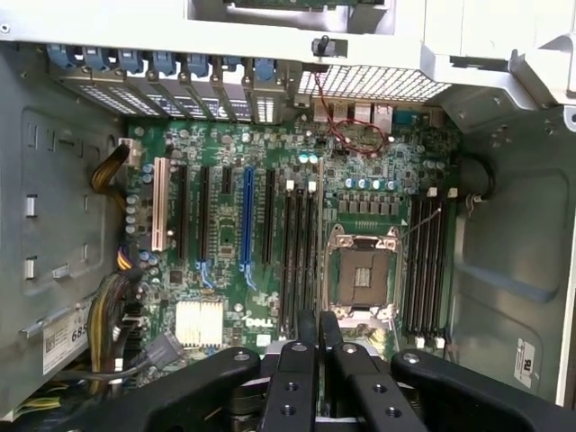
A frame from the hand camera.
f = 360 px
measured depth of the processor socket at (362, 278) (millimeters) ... 355
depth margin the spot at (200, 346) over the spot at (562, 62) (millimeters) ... 144
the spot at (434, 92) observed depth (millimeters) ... 262
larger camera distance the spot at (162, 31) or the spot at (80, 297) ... spot at (80, 297)
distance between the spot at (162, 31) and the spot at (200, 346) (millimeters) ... 278
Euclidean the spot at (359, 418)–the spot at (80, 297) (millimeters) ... 273
